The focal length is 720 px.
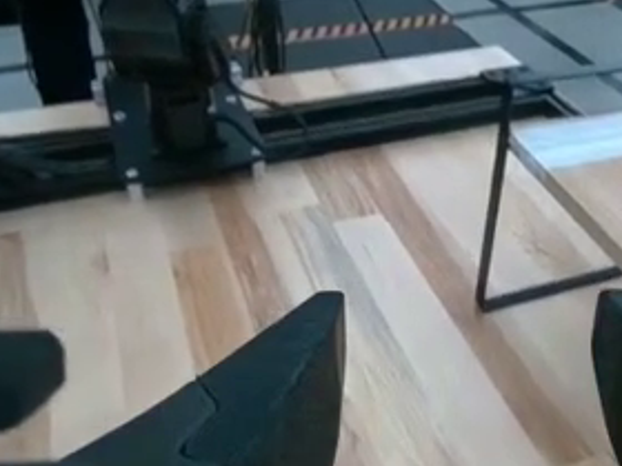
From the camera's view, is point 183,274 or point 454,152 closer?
point 183,274

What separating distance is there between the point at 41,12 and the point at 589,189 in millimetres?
789

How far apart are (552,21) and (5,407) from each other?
3147 millimetres

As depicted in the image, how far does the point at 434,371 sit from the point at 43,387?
0.248 m

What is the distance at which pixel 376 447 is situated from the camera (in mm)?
425

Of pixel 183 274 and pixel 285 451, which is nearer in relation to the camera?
pixel 285 451

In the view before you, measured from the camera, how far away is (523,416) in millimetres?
437

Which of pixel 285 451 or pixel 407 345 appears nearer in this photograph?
pixel 285 451

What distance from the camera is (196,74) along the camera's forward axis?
1.977ft

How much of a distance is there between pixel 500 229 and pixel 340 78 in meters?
0.302

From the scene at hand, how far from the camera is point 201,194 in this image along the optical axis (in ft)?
2.107

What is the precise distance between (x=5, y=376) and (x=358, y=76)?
587 mm

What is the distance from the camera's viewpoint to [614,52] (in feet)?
9.086

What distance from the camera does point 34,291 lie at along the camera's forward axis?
1.807ft

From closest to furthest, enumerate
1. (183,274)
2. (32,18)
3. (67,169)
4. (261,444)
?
(261,444)
(183,274)
(67,169)
(32,18)

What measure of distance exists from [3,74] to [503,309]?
269.2 cm

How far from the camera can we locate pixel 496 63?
81.9 centimetres

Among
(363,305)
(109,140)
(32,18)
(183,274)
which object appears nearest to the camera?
(363,305)

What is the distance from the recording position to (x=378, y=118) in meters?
0.719

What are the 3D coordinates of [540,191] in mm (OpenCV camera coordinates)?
(207, -37, 626)

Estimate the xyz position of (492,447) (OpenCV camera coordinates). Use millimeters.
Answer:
(107, 126, 420)

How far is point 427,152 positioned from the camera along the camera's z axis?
0.688 meters

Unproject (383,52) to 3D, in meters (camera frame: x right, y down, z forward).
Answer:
(0.292, -0.721, 2.830)
